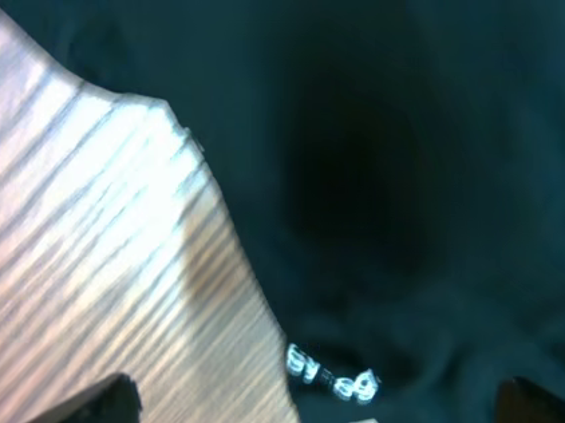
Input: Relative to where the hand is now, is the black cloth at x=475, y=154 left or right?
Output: right
